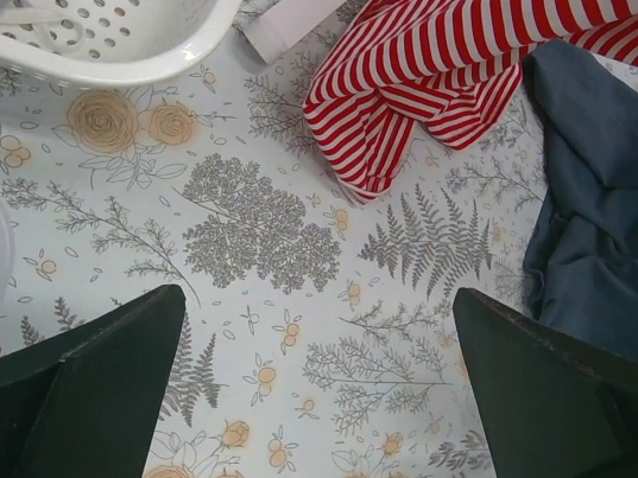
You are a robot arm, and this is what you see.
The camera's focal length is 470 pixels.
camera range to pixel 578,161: 0.50 m
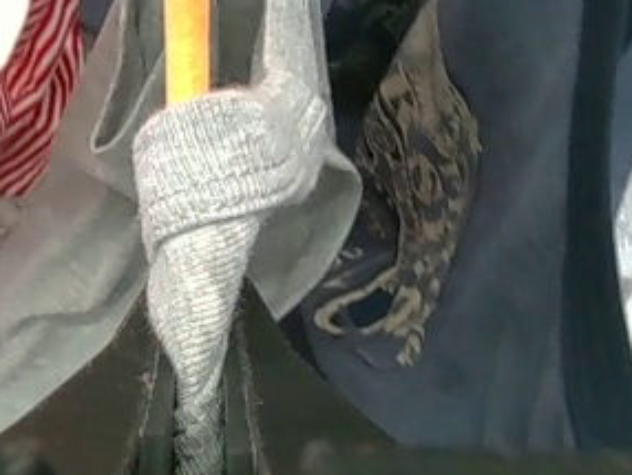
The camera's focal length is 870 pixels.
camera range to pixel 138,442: 0.08 m
